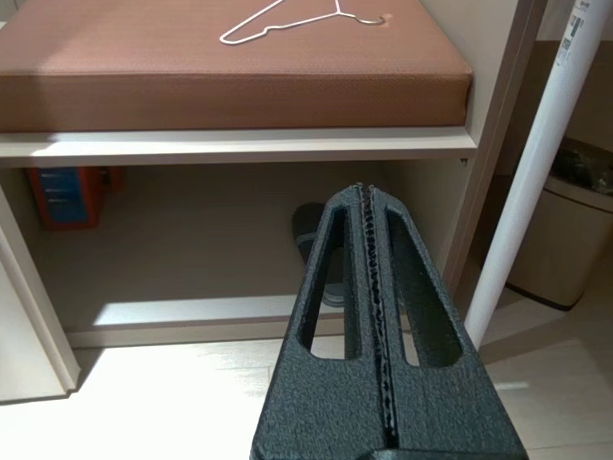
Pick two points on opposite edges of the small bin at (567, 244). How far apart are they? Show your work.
Actual span ~ 32.5 cm
Opposite edges: (544, 302), (605, 150)
Span in the image = sqrt((605 - 544)**2 + (302 - 150)**2) = 164 px
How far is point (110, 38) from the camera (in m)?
0.741
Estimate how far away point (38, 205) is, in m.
1.056
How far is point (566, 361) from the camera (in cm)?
97.2
